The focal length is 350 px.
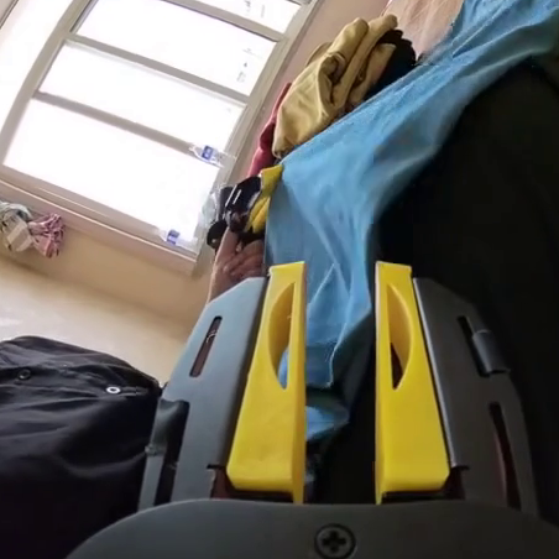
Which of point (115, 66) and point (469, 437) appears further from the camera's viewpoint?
point (115, 66)

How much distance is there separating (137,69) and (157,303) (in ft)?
4.162

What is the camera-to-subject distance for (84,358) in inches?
16.01

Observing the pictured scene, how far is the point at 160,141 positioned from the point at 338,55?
55.82 inches

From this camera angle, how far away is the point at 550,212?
13.9cm

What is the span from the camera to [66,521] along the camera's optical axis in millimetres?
196

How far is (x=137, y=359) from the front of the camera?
1.171 metres

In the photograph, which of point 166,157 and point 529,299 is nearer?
point 529,299

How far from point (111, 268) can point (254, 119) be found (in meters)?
1.016

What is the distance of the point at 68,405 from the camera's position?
0.286 meters

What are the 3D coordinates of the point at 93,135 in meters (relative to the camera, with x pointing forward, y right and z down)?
(1.668, -1.032, -0.763)

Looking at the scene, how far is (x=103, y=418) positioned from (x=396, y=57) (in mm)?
712

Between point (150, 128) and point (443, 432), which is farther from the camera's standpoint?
point (150, 128)

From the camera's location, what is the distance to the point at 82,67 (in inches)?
63.19

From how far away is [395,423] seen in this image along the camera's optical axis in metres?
0.066

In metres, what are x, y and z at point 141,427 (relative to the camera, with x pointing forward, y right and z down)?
(0.316, -0.140, 0.144)

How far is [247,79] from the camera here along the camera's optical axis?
171.4 cm

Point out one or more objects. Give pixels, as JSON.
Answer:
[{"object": "jeans", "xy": [432, 90]}]
